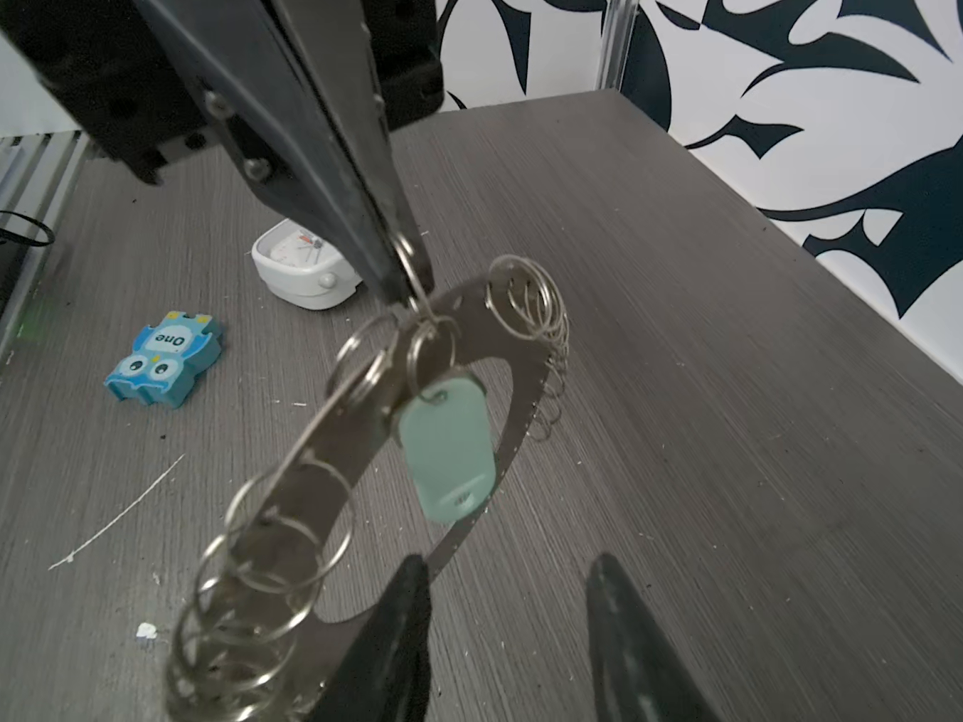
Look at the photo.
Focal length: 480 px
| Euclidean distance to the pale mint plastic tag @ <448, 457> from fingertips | 3 centimetres |
